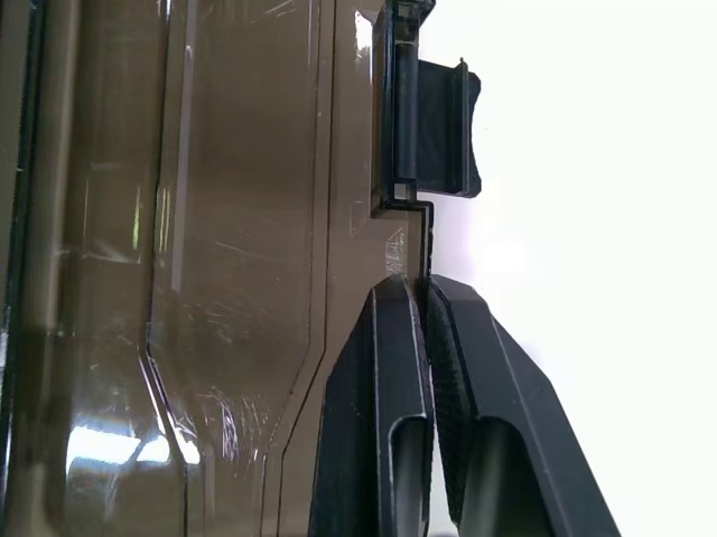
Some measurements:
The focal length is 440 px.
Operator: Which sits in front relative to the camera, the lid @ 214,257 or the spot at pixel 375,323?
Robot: The spot at pixel 375,323, I think.
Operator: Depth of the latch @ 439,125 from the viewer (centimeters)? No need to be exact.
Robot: It's about 11 cm away.
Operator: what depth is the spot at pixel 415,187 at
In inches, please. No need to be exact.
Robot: About 4 in from the camera.
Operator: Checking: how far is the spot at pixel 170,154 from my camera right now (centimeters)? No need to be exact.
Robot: Roughly 11 cm from the viewpoint.
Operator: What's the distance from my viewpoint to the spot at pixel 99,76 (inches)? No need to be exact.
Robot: It's roughly 4 in from the lens.
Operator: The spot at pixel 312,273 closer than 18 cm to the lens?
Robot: yes
